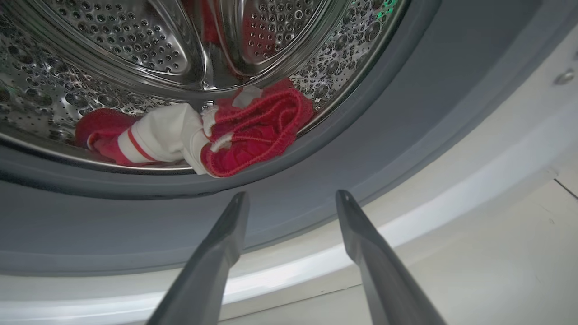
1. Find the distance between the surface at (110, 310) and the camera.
Roughly 14.3cm from the viewpoint.
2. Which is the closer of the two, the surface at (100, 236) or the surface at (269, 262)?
The surface at (100, 236), by the look of it.
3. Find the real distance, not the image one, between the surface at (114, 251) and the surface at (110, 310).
8.4cm or so.
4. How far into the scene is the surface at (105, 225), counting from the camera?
The camera is 10.4cm from the surface at (105, 225).
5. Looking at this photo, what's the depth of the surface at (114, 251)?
Close to 9.8cm.
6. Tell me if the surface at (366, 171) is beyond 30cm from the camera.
no
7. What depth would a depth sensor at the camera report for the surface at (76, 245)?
The depth is 9.5cm.
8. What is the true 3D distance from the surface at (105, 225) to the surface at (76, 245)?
About 1.4cm, straight-line.
